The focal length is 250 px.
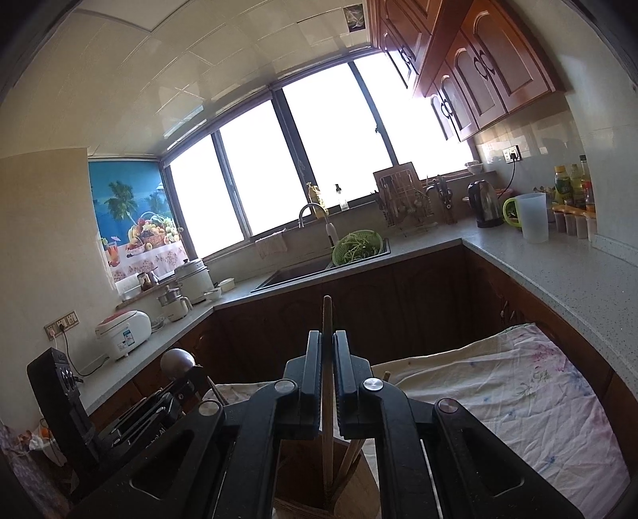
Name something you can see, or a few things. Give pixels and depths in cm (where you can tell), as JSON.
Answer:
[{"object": "wooden chopstick", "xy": [327, 319]}, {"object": "floral cloth", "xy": [518, 391], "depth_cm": 25.7}, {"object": "wooden utensil holder", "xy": [359, 487]}]

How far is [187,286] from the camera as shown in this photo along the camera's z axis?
155.9 cm

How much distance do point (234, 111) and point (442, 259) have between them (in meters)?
1.976

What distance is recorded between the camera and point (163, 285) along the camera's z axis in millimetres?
1584

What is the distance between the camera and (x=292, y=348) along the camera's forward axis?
52.95 inches

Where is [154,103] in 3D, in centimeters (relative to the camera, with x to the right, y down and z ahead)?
(-117.1, -117.4, 107.4)

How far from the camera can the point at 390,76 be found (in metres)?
1.381

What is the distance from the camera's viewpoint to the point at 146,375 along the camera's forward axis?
0.818 meters

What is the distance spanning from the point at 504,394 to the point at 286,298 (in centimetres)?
109.3

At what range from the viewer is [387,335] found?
3.952 feet

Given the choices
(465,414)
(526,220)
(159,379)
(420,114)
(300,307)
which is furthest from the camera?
(420,114)

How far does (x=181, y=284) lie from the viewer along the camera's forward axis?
156.0 cm

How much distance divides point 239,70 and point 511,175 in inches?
75.53

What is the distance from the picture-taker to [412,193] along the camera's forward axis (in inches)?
51.43

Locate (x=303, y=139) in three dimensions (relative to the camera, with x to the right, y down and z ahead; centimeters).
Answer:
(-16.2, -103.3, 169.4)

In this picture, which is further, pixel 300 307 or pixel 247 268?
pixel 247 268

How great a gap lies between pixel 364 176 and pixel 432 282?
97.8 cm

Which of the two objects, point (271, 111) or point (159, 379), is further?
point (271, 111)
